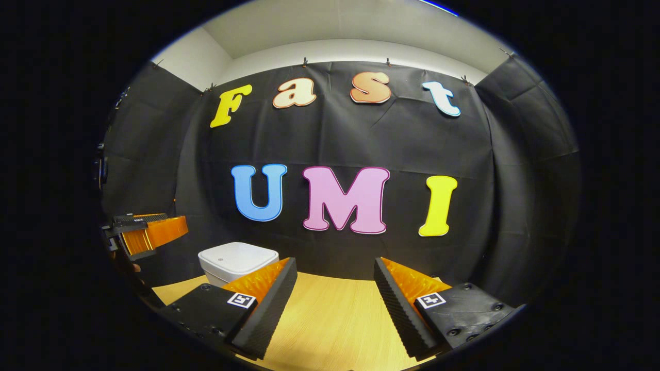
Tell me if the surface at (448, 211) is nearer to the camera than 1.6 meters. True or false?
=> true
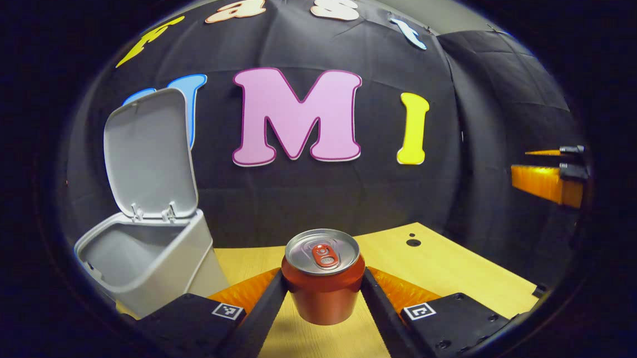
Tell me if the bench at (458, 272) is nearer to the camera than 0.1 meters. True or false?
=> false
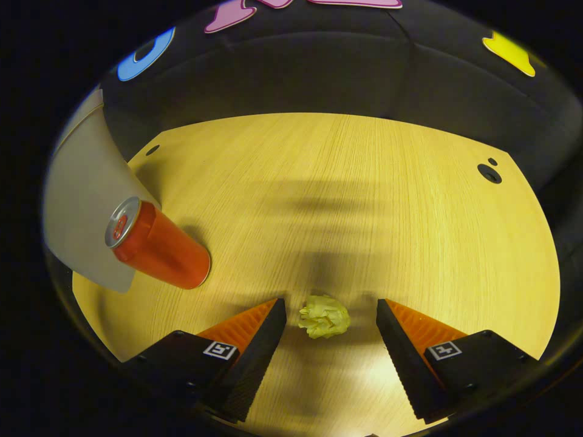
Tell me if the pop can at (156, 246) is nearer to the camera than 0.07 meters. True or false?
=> false
